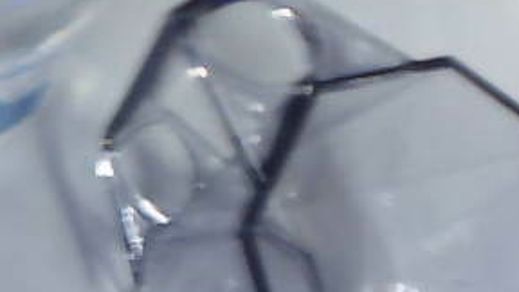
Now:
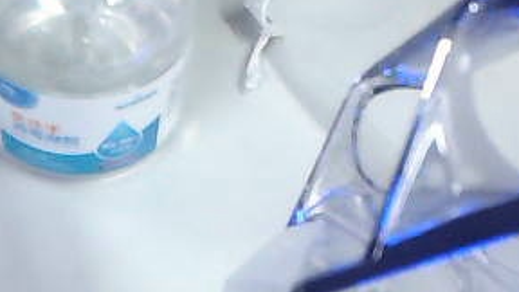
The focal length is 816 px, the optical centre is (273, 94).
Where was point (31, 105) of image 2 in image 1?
out of view
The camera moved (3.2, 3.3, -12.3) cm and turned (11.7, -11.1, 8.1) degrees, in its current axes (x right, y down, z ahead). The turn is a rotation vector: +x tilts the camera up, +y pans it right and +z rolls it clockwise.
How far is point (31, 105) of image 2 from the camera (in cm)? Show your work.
Match in image 1: out of view, so can't triangulate
Depth ≈ 29.2 cm
